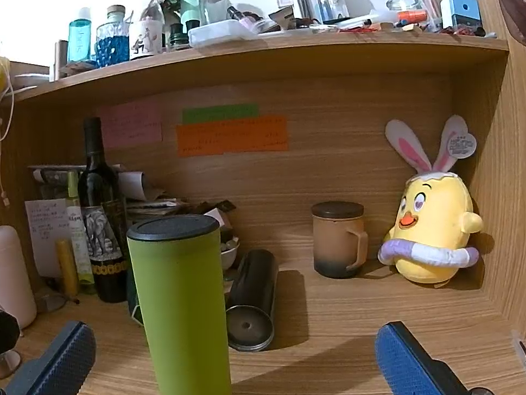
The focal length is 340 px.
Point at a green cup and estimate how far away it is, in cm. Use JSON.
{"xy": [175, 251], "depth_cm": 20.8}
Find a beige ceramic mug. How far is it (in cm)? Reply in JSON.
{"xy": [341, 242], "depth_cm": 51.4}
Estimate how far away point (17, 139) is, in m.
0.50
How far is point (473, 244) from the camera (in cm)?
45.6
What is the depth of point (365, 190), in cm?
57.6
